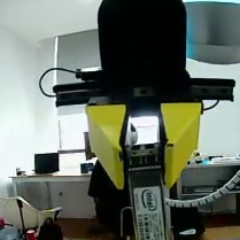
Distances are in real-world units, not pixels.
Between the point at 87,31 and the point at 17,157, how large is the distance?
6.206 ft

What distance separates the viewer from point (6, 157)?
250.2 centimetres

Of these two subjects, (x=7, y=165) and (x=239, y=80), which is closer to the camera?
(x=7, y=165)

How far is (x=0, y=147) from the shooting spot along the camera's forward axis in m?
2.427

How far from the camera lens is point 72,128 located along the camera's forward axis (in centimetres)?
313.2

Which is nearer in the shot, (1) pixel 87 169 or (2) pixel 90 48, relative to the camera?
(1) pixel 87 169

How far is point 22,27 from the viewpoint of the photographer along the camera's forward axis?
278.3 centimetres

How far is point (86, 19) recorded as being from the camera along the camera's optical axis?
2.871 metres

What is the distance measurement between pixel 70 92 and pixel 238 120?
2859 millimetres

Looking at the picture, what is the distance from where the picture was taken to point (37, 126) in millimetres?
3238

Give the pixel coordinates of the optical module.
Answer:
(150, 206)

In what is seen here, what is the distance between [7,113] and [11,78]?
0.432 m

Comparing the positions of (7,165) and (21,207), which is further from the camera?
(7,165)

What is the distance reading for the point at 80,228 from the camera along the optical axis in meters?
2.753

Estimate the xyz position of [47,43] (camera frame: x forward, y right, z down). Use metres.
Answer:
(3.349, -1.080, -1.152)

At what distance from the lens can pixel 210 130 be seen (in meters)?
2.720

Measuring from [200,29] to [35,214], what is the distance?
1948mm

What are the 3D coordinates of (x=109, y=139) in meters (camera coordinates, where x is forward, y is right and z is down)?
(0.096, -0.004, 0.008)
